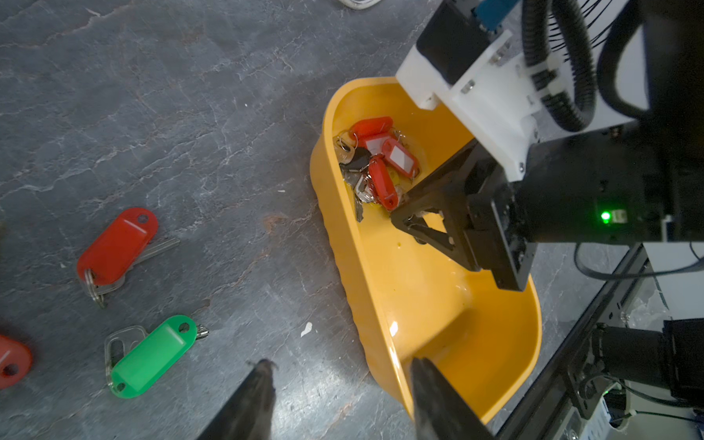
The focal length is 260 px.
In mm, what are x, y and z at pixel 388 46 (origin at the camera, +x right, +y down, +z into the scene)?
(41, -190, 310)

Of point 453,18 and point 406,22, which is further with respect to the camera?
point 406,22

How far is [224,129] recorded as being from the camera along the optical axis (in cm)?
20.2

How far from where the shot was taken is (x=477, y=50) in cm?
13.3

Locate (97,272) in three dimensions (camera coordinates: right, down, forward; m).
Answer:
(-0.149, 0.028, 0.148)

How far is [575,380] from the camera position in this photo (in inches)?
13.62

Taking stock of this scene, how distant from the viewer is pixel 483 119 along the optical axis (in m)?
0.147

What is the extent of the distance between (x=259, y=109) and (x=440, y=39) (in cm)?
14.8

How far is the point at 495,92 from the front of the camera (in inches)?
5.77

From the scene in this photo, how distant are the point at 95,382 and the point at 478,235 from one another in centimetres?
23.1

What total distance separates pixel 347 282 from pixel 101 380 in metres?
0.157

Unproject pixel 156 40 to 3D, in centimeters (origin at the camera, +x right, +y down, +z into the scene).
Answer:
(-14.5, -12.5, 19.0)

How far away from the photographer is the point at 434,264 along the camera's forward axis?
27.8 cm

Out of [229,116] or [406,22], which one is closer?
[229,116]

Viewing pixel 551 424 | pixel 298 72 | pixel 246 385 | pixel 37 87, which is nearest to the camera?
pixel 246 385

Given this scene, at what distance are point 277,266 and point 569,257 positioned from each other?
0.449 metres

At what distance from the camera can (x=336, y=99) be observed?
0.181m

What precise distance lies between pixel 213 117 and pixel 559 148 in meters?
0.229

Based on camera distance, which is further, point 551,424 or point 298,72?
point 551,424

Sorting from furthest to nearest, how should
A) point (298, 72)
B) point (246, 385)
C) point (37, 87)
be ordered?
point (298, 72) > point (37, 87) > point (246, 385)

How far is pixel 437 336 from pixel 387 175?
0.513 ft

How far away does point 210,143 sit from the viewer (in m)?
0.196

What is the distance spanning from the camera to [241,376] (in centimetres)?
17.8
